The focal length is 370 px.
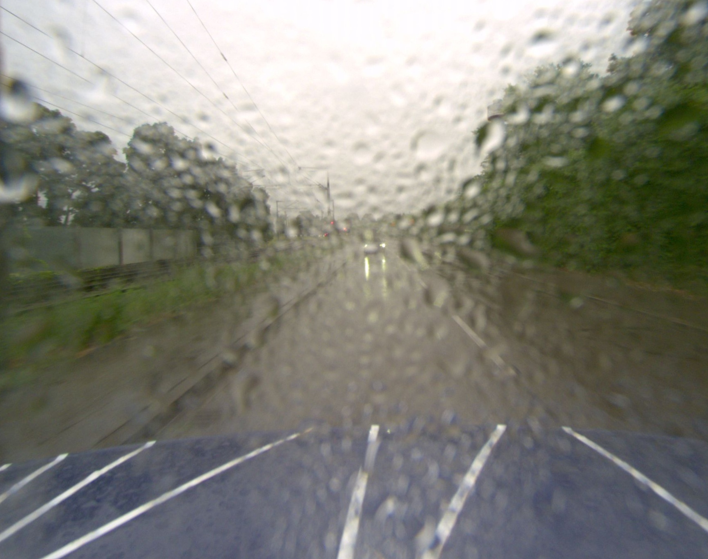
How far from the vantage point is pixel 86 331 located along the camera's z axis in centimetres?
504

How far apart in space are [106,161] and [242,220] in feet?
85.8

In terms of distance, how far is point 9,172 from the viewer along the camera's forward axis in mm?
14242

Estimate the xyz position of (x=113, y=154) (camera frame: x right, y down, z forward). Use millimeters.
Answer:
(-11503, -6056, 18123)

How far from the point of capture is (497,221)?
19354 mm

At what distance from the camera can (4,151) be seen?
14.2 metres

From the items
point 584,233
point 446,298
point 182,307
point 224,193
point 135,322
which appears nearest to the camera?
point 135,322

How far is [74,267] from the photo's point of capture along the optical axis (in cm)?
1587

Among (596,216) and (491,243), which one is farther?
(491,243)

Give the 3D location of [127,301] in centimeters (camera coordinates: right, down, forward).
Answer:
(-365, 32, 638)

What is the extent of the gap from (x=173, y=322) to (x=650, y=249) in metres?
10.4

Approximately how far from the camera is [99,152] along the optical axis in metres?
17.4

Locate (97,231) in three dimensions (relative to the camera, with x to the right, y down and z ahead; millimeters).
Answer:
(-11203, -2200, 16964)

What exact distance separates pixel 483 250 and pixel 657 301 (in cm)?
1512

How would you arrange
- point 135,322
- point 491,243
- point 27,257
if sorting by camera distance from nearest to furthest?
point 135,322, point 27,257, point 491,243

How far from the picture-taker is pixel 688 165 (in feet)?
22.8

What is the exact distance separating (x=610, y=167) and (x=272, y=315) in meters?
9.40

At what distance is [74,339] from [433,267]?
49.4 feet

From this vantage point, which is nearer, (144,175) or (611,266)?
(611,266)

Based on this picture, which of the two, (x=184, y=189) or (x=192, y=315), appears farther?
(x=184, y=189)

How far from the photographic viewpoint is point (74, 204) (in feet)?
55.6

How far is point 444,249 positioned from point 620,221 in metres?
22.6

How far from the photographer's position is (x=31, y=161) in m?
14.6
